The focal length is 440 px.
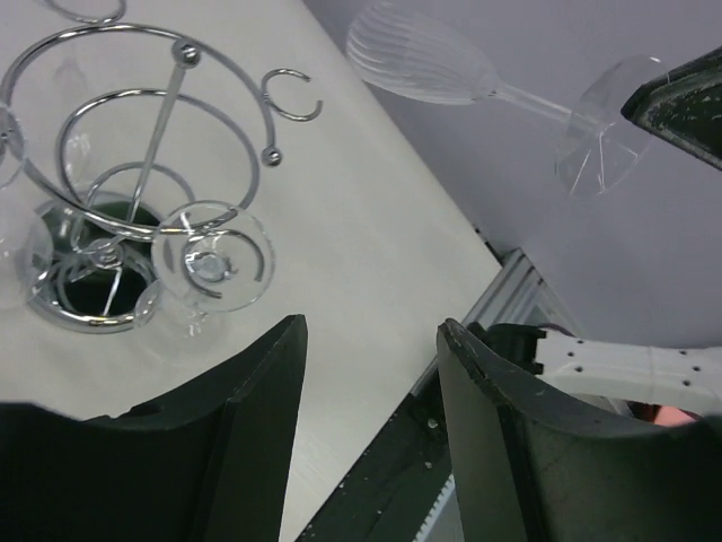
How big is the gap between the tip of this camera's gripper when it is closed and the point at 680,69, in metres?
0.167

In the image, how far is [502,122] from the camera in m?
0.718

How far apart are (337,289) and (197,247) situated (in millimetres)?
335

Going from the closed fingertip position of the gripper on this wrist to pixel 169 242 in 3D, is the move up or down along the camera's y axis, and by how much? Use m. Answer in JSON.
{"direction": "up", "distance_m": 0.036}

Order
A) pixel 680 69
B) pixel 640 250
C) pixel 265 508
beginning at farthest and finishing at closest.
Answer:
1. pixel 640 250
2. pixel 680 69
3. pixel 265 508

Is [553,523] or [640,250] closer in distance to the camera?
[553,523]

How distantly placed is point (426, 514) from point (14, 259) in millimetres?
524

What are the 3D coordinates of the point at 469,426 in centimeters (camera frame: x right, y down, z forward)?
(2.3, 3.4, 9.8)

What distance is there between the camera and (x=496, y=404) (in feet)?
0.256

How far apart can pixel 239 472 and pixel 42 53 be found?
1.926 feet

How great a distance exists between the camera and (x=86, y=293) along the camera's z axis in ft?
1.372

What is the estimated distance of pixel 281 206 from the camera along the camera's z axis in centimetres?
58.0

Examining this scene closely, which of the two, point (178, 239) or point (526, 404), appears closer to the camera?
point (526, 404)

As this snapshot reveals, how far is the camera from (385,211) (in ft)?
2.227

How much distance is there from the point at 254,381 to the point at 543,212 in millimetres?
760

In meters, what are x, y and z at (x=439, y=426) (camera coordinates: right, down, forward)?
(0.097, 0.206, 0.586)

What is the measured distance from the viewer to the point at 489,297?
739 millimetres

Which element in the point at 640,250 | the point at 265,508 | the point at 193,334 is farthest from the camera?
the point at 640,250

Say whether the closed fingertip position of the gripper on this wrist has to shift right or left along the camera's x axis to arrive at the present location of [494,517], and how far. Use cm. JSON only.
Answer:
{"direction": "right", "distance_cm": 2.2}

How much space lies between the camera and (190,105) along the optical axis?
55.6 centimetres

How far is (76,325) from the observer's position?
1.343 ft

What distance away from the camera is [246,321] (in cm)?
50.3

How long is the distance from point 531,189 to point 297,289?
17.72 inches

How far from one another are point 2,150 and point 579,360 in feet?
1.725

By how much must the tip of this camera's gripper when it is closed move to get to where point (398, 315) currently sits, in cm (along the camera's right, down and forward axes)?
(4.4, 4.3, 47.6)

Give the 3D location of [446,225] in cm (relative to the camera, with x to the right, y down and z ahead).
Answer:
(13.4, -7.8, 74.4)

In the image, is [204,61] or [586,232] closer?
[204,61]
